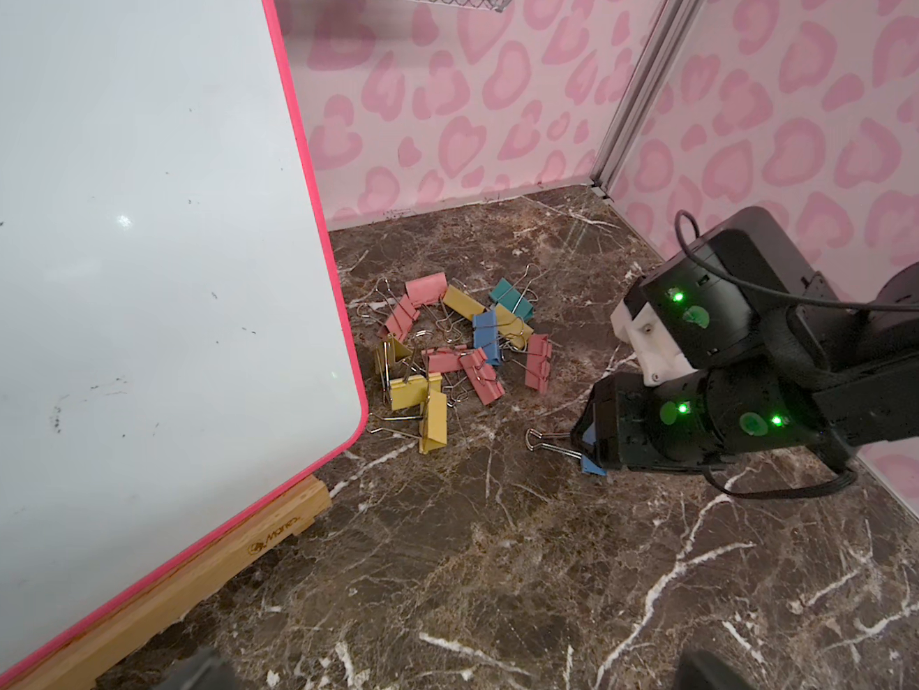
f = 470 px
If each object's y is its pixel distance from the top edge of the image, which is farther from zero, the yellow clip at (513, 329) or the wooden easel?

the wooden easel

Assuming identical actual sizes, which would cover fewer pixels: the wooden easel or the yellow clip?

the yellow clip

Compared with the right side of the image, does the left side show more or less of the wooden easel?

more

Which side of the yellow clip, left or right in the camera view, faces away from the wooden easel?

right

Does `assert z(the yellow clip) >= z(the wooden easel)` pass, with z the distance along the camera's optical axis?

yes

